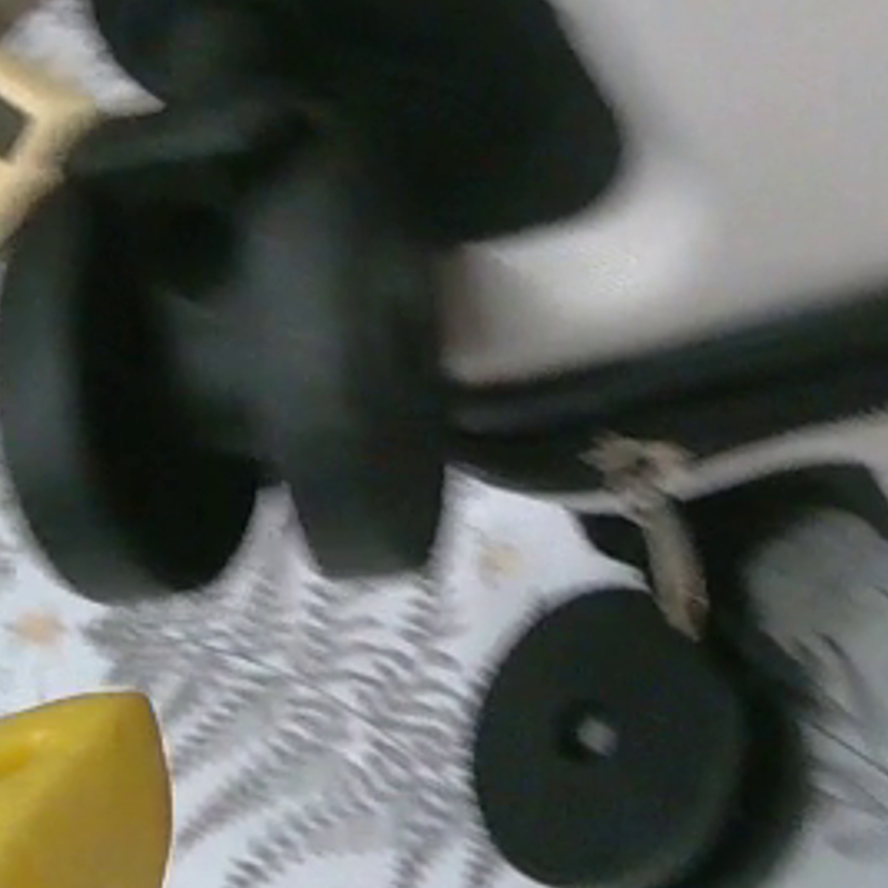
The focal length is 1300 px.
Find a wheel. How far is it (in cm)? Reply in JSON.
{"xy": [634, 773], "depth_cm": 23.6}
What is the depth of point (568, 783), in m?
0.241
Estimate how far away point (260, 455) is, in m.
0.154
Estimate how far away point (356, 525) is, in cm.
14.3
